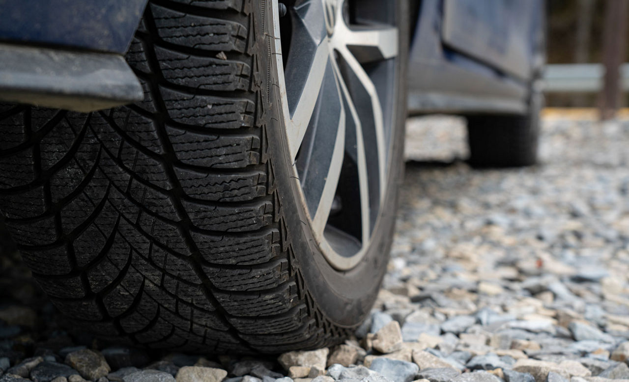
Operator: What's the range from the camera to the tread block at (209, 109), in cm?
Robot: 60.9
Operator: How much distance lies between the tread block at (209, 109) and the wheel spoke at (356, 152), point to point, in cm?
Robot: 23.8
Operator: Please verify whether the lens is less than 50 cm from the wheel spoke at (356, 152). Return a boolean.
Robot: False
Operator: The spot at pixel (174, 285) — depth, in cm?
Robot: 65.9
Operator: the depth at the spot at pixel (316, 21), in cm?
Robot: 73.5
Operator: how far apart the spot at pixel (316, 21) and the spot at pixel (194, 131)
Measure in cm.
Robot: 18.3
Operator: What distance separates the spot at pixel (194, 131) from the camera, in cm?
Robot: 61.0
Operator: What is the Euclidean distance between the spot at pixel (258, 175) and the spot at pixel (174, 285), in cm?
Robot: 10.9
